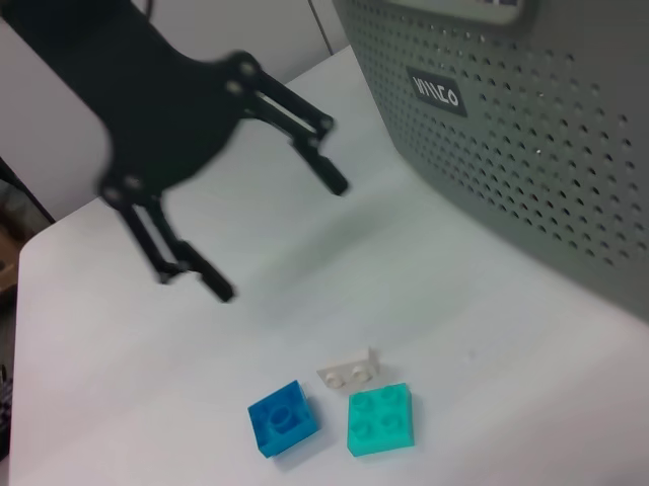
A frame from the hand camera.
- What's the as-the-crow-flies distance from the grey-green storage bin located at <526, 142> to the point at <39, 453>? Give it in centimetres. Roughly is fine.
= 36
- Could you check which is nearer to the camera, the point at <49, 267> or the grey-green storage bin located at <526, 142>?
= grey-green storage bin located at <526, 142>
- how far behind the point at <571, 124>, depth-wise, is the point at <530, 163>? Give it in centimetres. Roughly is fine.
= 4
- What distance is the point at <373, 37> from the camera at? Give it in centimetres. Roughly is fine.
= 37
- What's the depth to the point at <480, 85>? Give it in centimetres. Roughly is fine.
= 29
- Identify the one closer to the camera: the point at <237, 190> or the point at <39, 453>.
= point at <39, 453>
